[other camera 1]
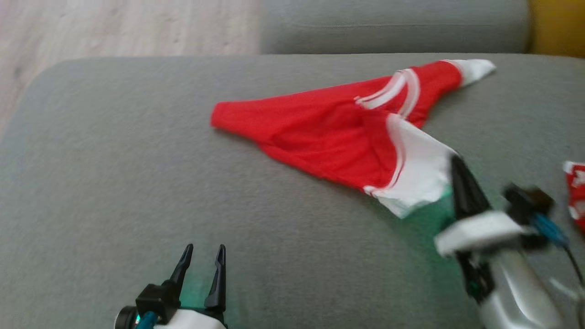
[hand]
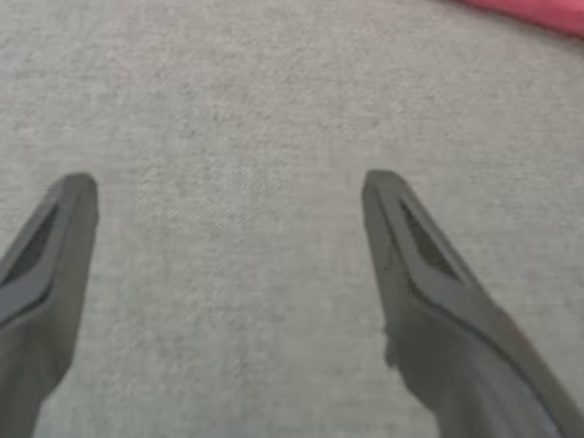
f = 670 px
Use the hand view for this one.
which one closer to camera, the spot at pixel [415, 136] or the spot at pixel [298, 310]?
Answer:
Closer: the spot at pixel [298, 310]
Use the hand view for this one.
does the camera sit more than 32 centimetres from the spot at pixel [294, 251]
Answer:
No.
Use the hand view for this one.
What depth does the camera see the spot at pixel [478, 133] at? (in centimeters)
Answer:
I'd say 20.2 centimetres.
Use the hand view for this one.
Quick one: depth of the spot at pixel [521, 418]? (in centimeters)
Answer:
Maybe 7.2 centimetres.
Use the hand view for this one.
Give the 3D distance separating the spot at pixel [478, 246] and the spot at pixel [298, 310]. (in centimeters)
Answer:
Best guess: 5.3 centimetres.
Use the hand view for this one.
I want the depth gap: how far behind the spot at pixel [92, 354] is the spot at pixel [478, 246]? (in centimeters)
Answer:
4.1 centimetres.
